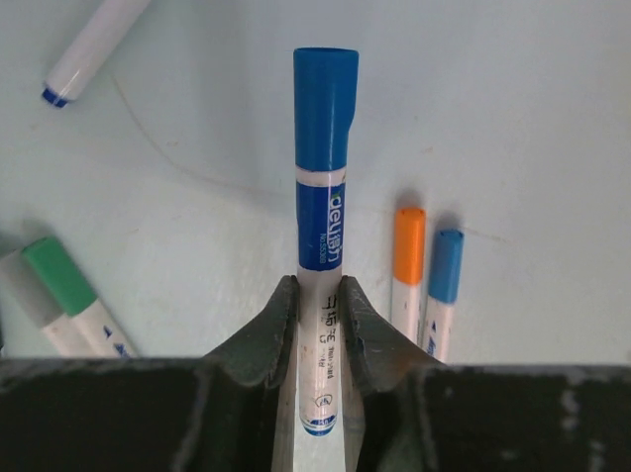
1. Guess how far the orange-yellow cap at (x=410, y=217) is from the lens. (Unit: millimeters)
167
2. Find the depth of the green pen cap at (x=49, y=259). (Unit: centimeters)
15.8
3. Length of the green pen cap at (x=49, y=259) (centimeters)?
3.1
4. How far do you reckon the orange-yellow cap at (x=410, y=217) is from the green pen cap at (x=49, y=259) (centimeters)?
13.8
